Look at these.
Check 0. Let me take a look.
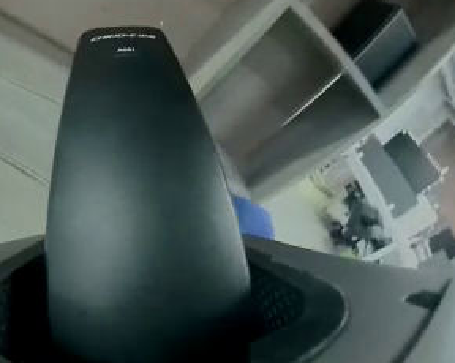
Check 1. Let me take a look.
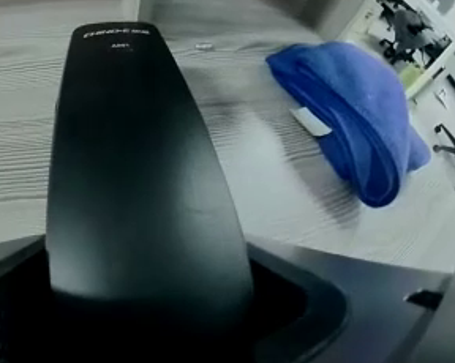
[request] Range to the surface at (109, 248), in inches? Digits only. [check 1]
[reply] 2.9
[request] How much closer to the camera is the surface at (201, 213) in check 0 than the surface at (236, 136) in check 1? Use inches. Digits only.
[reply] 2.8
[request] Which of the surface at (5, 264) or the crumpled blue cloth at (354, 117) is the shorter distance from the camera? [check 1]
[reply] surface at (5, 264)
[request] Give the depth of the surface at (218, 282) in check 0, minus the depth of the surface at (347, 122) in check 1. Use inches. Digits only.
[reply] -3.1
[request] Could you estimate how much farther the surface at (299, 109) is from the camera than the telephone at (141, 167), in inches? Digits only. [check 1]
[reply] 3.8
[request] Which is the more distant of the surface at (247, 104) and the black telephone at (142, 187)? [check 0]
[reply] surface at (247, 104)
